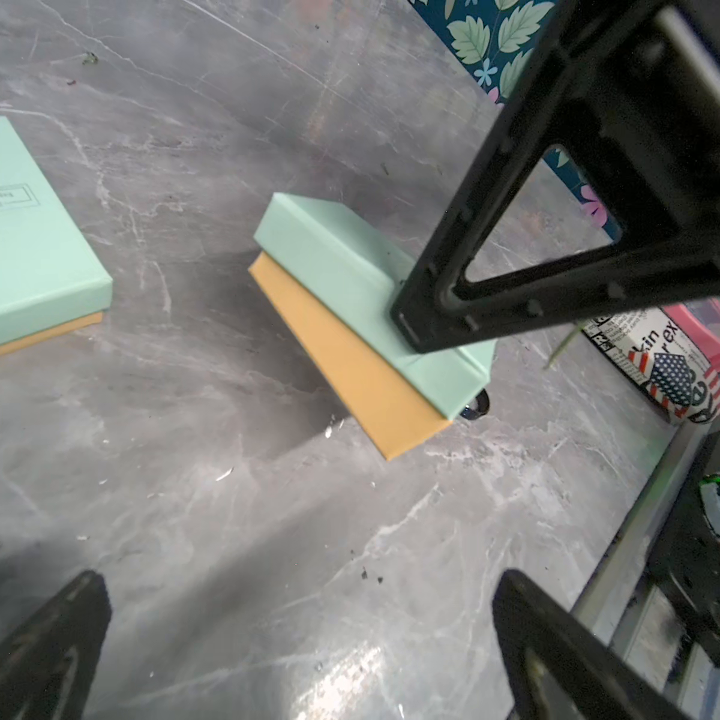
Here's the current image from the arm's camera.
What planar move lines the claw up with the tan underside at 351,368, no forward motion? Tell me briefly. -> I'd say 13mm right and 28mm up.
Where along the depth axis is the tan underside at 351,368, counting from the camera? Tell me briefly. -> About 127mm from the camera.
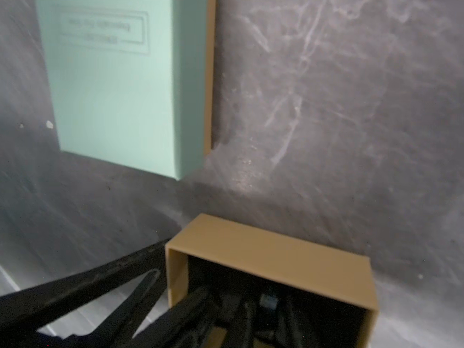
What planar move lines the claw up with the tan box at 272,260, no forward motion? Tell me briefly. -> I'd say 3mm right and 21mm up.
Where along the depth axis is the tan box at 272,260, counting from the camera? Tell me briefly. -> About 90mm from the camera.
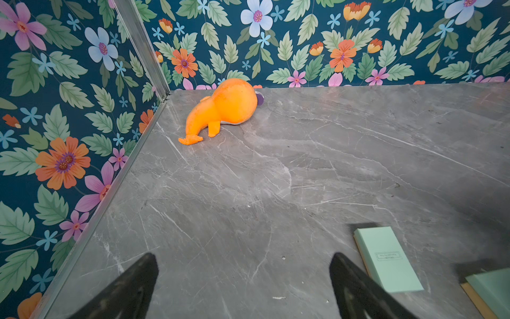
Where along the depth axis is the orange plush toy at 223,110, counting from the camera? Tell me briefly. -> About 443mm from the camera.
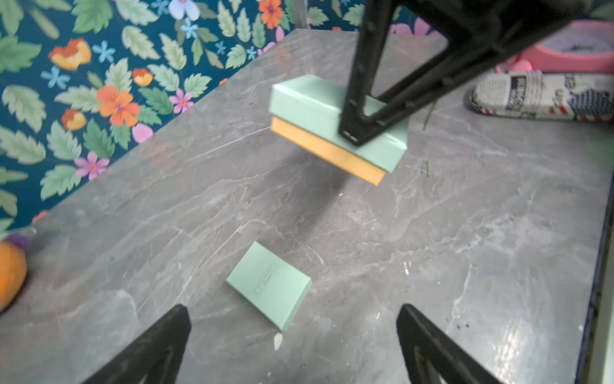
Where along the depth axis is the newsprint-patterned roll at 544,96, counting from the camera? Tell me briefly. -> About 274mm from the camera.
